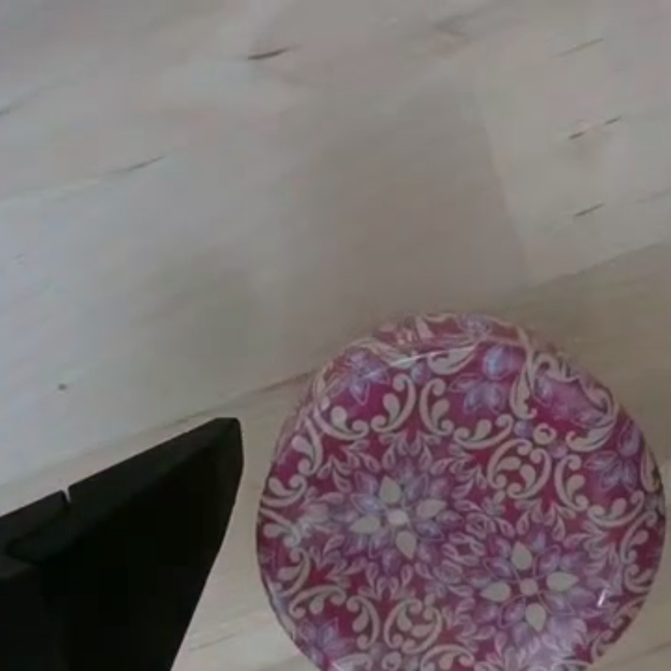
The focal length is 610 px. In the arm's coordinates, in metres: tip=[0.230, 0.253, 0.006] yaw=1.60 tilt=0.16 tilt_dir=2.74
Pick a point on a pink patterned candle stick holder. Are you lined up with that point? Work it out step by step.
Pink patterned candle stick holder: pixel (465, 494)
Where the gripper would land: (458, 446)
Gap right in the picture ≈ -0.003 m
Gap up in the picture ≈ 0.003 m
Picture right, in the arm's axes = (cos(yaw), sin(yaw)) = (cos(1.60), sin(1.60)) = (-0.029, 1.000)
Picture up, in the arm's axes = (-sin(yaw), cos(yaw)) = (-1.000, -0.029)
Move = gap right × picture right + gap up × picture up = -0.003 × (-0.029, 1.000) + 0.003 × (-1.000, -0.029) = (-0.003, -0.003) m
Target = tip + move = (0.230, 0.253) + (-0.003, -0.003) = (0.227, 0.250) m
Distance to move = √((-0.003)² + (-0.003)²) = 0.004 m
Lined up (within 0.02 m)? 0.004 < 0.02, so yes
